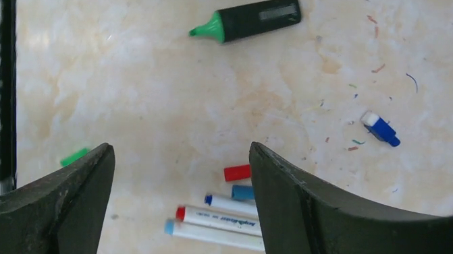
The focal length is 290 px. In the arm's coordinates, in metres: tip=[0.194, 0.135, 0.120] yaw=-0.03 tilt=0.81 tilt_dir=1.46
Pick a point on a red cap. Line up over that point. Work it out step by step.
Red cap: at (236, 173)
Spot straight below the gripper: (172, 127)
Gap right in the image ~ 0.057 m
Gap up in the image ~ -0.041 m
Image right, in the arm's axes = (cos(yaw), sin(yaw)) = (cos(-0.03), sin(-0.03)) = (1.000, -0.030)
Image up, in the arm's axes = (-sin(yaw), cos(yaw)) = (0.030, 1.000)
Move = gap right * image right + gap up * image up = 0.057 * (1.000, -0.030) + (-0.041) * (0.030, 1.000) = (0.056, -0.043) m
Goal = tip + move = (0.194, 0.135) + (0.056, -0.043) = (0.250, 0.092) m
Length of the move = sqrt(0.056**2 + (-0.043)**2) = 0.071 m
Lined up to begin with (within 0.02 m)? 0.071 >= 0.02, so no
